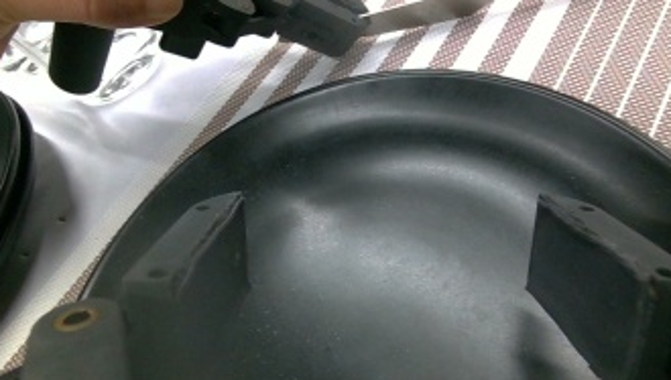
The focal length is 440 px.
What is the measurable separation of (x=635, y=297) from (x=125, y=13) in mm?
161

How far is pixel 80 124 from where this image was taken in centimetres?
26.4

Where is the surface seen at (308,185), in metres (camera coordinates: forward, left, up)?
(0.178, 0.011, 0.002)

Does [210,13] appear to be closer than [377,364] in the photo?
No

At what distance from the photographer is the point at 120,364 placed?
5.4 cm

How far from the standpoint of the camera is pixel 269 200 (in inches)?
7.06

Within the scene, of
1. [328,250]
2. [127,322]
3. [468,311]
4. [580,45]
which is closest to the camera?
[127,322]

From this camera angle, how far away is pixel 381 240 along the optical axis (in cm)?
15.8

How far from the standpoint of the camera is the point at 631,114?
0.162 m

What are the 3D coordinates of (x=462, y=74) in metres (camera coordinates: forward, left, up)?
(0.161, -0.047, 0.043)

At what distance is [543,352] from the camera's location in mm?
123

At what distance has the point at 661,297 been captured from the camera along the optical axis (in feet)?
0.212

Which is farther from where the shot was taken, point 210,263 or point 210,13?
point 210,13

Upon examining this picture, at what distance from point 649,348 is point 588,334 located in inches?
0.51

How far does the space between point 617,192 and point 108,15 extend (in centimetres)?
17.2

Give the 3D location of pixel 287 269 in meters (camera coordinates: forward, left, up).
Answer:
(0.163, 0.017, -0.029)

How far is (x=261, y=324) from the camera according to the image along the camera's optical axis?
155mm

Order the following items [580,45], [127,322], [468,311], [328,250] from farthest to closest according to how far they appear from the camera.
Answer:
[580,45] → [328,250] → [468,311] → [127,322]

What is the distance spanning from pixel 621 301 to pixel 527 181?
0.083m

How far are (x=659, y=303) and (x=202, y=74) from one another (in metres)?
0.242

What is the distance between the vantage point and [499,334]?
130 mm

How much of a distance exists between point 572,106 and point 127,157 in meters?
0.209

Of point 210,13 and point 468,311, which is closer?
point 468,311
